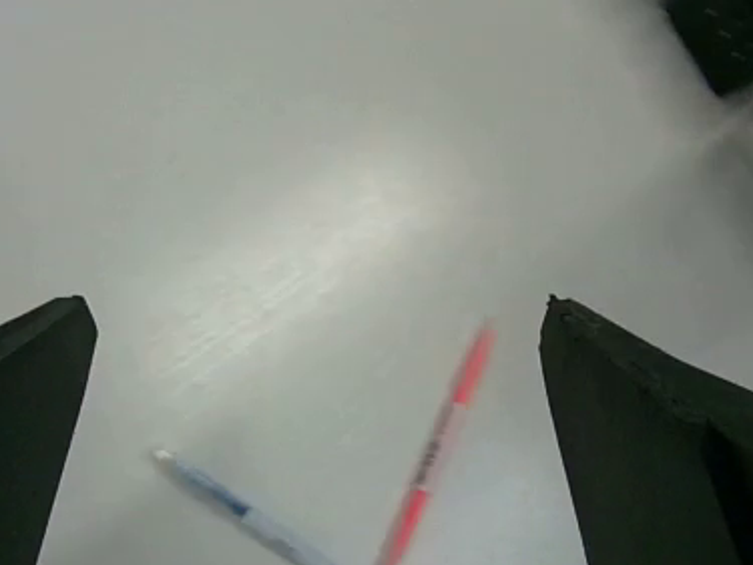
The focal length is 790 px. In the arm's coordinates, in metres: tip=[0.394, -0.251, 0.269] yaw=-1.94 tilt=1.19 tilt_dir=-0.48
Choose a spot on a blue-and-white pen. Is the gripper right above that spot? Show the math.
Blue-and-white pen: at (280, 539)
Where the gripper would land: (194, 409)
Gap right in the image ~ 0.043 m
Gap up in the image ~ -0.061 m
Image right, in the arm's axes = (cos(yaw), sin(yaw)) = (cos(-1.94), sin(-1.94)) = (-0.361, -0.933)
Image up, in the arm's axes = (-sin(yaw), cos(yaw)) = (0.933, -0.361)
Move = gap right * image right + gap up * image up = 0.043 * (-0.361, -0.933) + (-0.061) * (0.933, -0.361) = (-0.072, -0.018) m
Target = tip + move = (0.394, -0.251) + (-0.072, -0.018) = (0.322, -0.269) m
Length of the move = sqrt((-0.072)**2 + (-0.018)**2) = 0.074 m
Lined up (within 0.02 m)? 0.074 >= 0.02, so no
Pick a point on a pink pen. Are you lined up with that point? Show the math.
Pink pen: at (436, 453)
Where the gripper would land: (194, 409)
Gap right in the image ~ 0.126 m
Gap up in the image ~ -0.021 m
Image right, in the arm's axes = (cos(yaw), sin(yaw)) = (cos(-1.94), sin(-1.94)) = (-0.361, -0.933)
Image up, in the arm's axes = (-sin(yaw), cos(yaw)) = (0.933, -0.361)
Move = gap right * image right + gap up * image up = 0.126 * (-0.361, -0.933) + (-0.021) * (0.933, -0.361) = (-0.065, -0.110) m
Target = tip + move = (0.394, -0.251) + (-0.065, -0.110) = (0.329, -0.361) m
Length of the move = sqrt((-0.065)**2 + (-0.110)**2) = 0.128 m
Lined up (within 0.02 m)? 0.128 >= 0.02, so no
